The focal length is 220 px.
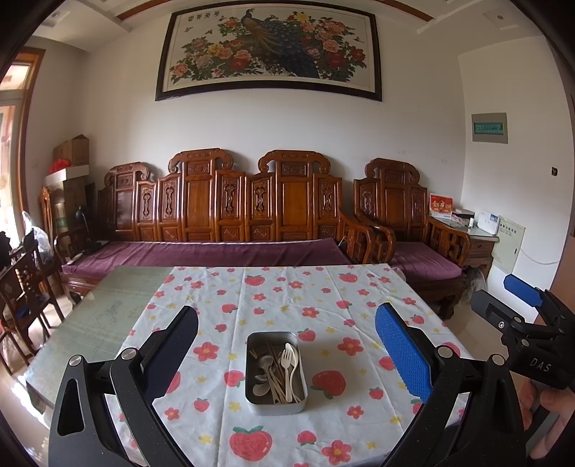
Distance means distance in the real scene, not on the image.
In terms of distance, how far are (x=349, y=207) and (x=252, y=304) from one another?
1.232 metres

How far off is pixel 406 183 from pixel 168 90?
81.64 inches

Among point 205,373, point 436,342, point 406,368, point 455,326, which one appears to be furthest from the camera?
point 455,326

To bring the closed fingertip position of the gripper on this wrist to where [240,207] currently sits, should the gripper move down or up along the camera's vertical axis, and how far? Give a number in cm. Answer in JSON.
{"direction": "up", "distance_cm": 30.0}

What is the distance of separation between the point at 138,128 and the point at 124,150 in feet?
0.744

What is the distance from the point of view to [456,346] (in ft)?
1.542

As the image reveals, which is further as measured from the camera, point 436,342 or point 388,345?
point 436,342

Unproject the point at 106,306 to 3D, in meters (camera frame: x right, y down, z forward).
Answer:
(-0.670, 0.232, 0.594)

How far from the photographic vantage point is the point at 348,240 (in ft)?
4.533

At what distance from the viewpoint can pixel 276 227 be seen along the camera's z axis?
1.564 meters

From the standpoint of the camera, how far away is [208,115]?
1376mm

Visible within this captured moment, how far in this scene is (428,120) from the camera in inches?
56.81

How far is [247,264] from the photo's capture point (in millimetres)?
1188

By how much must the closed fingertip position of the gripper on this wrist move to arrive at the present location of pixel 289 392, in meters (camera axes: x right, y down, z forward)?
(0.006, 0.273, 0.255)

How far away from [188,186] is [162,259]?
0.588 metres

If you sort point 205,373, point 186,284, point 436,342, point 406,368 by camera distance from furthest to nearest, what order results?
1. point 186,284
2. point 436,342
3. point 205,373
4. point 406,368

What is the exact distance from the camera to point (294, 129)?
1.463 meters

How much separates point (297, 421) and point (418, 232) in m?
1.745

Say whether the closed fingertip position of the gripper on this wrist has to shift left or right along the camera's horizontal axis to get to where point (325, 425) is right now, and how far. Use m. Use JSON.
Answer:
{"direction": "right", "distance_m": 0.075}

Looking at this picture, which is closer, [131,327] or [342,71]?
[131,327]

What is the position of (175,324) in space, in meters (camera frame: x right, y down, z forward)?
(-0.052, 0.037, 0.088)

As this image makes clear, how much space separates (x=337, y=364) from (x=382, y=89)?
1.906m

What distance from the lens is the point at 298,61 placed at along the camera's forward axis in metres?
1.245

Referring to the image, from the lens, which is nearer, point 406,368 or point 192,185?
point 406,368

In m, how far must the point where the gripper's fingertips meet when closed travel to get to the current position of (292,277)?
0.760

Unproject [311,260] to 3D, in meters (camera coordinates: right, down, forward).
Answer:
(0.141, 0.094, 1.258)

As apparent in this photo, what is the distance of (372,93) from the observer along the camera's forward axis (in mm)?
1354
